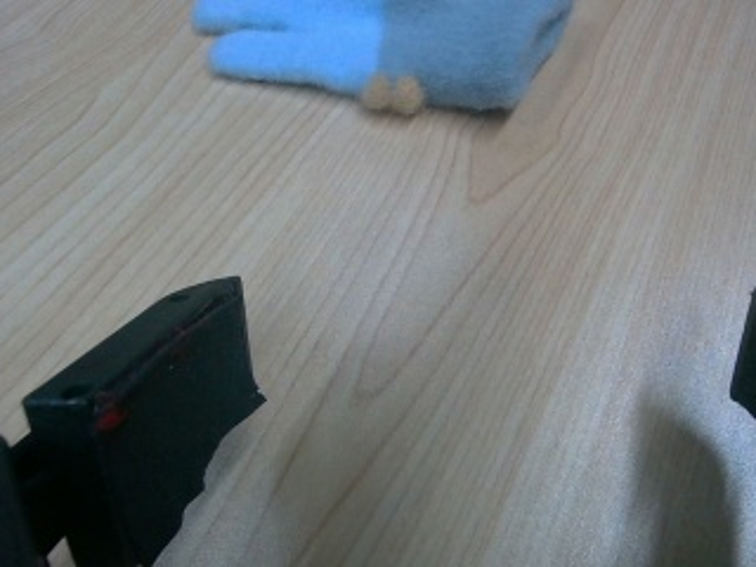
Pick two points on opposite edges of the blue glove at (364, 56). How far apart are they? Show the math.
True span ≈ 10.7 cm
Opposite edges: (211, 56), (546, 56)
Span in the image = 546 - 211 = 335 px
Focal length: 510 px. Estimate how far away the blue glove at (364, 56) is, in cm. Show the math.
Depth = focal length × true span / span in the image = 510 × 10.7 / 335 = 16.3 cm
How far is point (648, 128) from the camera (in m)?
0.148
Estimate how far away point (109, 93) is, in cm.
16.6
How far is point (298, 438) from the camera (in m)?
0.105
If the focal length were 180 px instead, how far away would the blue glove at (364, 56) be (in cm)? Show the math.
Depth = focal length × true span / span in the image = 180 × 10.7 / 335 = 5.7 cm
